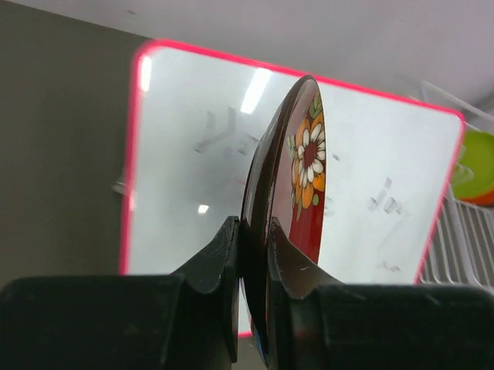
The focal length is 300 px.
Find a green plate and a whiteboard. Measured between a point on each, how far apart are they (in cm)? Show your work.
Green plate: at (472, 181), depth ≈ 59.6 cm
Whiteboard: at (196, 130), depth ≈ 26.7 cm
Gap in the image plane ≈ 49.3 cm
Depth gap = 59.6 - 26.7 = 32.9 cm
Total distance = √(gap in the image plane² + depth gap²) = √(49.3² + 32.9²) = 59.3 cm
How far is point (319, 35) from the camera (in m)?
0.535
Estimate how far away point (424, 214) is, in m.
0.421
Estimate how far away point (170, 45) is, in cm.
24.1
